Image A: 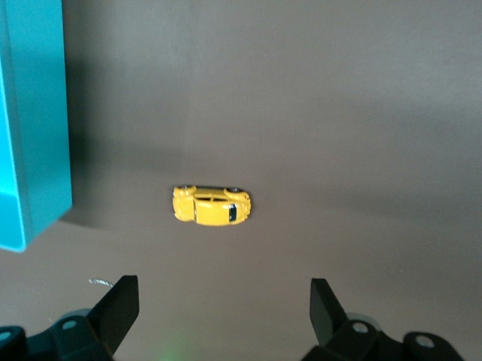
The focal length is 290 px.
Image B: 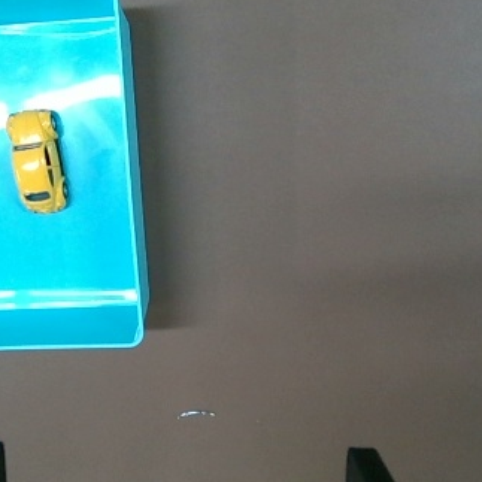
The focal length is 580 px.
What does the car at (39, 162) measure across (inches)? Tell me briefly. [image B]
roughly 1.9 inches

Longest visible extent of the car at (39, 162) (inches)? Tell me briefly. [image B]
Best guess, 4.0 inches.

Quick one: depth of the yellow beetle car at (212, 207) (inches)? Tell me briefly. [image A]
Close to 14.8 inches.

